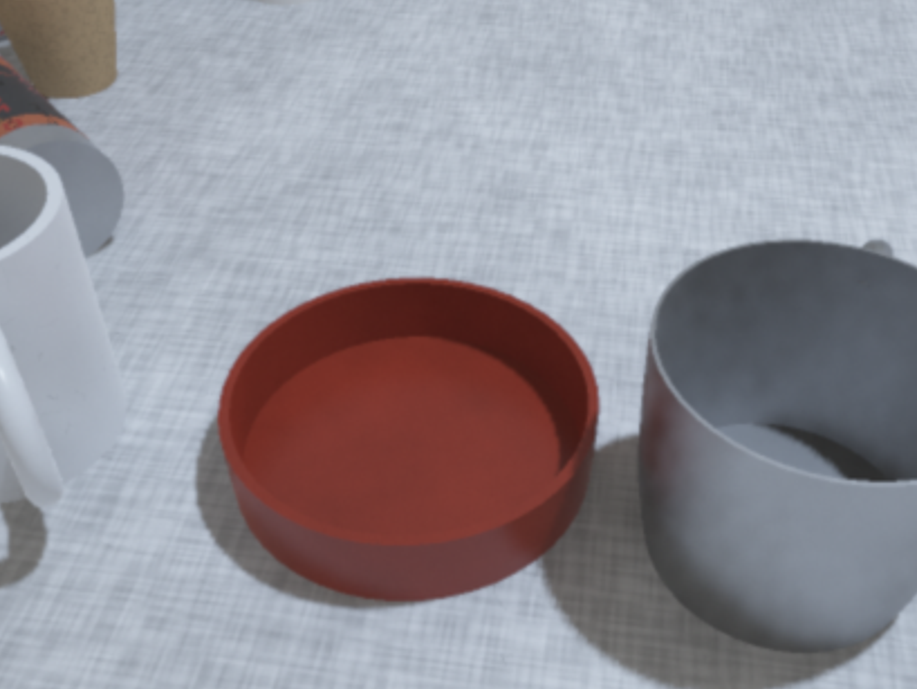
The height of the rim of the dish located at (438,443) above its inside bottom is 1.0 in.
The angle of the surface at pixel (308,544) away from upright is 1°.
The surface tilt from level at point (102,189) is 90°.
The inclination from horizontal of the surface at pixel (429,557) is 89°.
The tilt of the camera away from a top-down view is 48°.
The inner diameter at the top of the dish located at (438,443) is 4.4 in.
